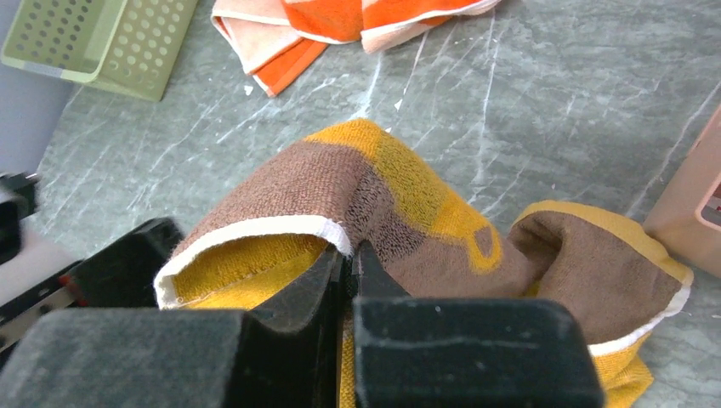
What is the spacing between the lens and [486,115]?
31.1 cm

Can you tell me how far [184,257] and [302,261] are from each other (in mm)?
44

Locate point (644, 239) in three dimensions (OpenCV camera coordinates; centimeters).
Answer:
(17.3, 2.3, 22.8)

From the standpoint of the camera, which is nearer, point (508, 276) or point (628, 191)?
point (508, 276)

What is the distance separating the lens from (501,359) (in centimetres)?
3.1

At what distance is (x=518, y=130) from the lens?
0.982 feet

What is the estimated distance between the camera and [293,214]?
0.12 metres

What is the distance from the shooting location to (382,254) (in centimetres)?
14.8

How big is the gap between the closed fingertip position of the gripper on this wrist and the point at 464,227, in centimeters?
6.8

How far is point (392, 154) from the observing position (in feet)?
0.54

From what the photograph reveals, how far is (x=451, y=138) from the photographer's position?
12.52 inches

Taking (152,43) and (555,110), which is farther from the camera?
(152,43)

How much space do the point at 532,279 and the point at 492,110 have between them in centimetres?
14.6

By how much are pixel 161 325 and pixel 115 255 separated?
0.21 m

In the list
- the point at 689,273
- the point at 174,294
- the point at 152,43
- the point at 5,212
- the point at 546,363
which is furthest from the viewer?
the point at 152,43

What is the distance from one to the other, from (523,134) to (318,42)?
0.23m

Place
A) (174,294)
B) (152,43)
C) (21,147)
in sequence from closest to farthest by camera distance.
(174,294) → (152,43) → (21,147)

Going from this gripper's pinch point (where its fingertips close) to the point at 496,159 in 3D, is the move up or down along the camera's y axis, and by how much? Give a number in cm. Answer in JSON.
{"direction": "up", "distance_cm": 5.4}

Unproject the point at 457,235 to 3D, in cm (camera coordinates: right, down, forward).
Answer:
(4.5, 1.6, 18.2)

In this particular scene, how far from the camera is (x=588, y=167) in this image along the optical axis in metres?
0.28

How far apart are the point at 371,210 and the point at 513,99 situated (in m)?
0.22

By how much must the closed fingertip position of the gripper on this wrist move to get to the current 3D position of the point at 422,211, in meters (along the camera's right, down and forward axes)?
(0.031, -0.015, 0.019)

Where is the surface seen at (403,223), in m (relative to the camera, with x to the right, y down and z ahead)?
(0.016, 0.009, 0.159)

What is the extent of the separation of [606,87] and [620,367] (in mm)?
201

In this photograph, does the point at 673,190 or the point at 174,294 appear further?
the point at 673,190

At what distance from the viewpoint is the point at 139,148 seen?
0.46m

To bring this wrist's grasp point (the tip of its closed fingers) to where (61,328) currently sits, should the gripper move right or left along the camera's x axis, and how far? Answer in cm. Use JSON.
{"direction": "left", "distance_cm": 2.2}
